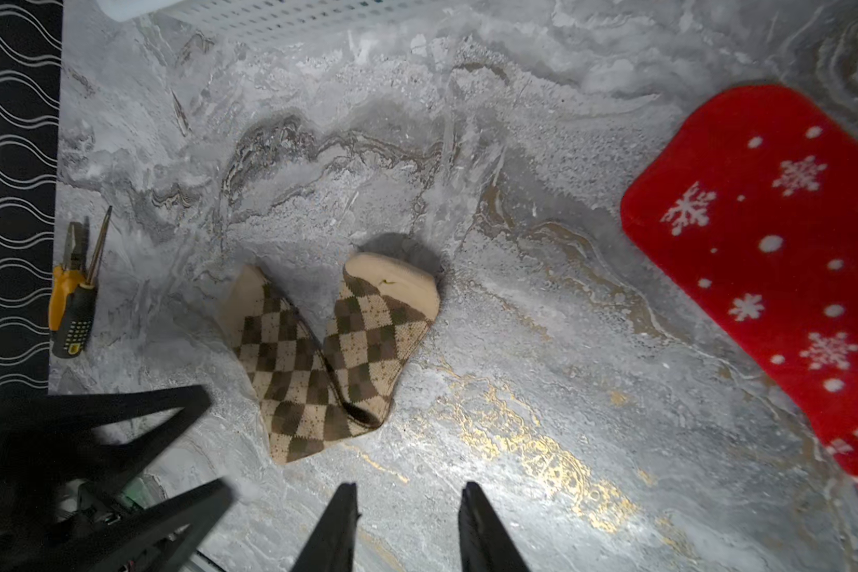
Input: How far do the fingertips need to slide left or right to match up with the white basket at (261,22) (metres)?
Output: 0.118 m to the left, more or less.
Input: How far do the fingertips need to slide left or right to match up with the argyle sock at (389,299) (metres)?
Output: 0.018 m to the left, more or less.
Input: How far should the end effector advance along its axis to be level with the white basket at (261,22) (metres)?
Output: Roughly 0.263 m ahead of the tips.
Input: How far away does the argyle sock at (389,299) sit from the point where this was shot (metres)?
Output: About 0.244 m.
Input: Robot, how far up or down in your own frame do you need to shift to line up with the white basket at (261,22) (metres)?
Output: 0.150 m up relative to the gripper axis.
